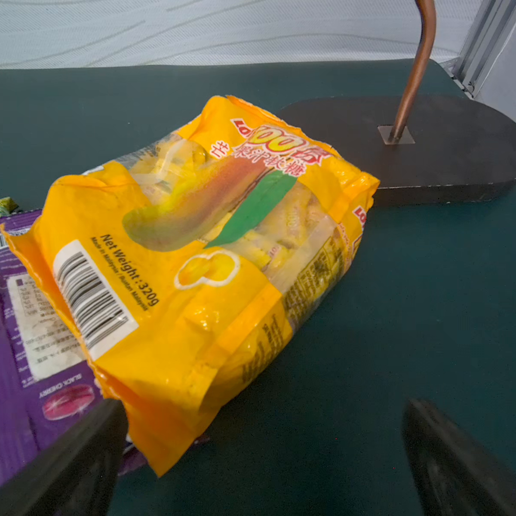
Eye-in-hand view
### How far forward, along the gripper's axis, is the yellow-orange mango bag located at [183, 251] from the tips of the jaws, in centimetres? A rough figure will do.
6 cm

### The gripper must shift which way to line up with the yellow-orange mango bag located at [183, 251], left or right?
Left

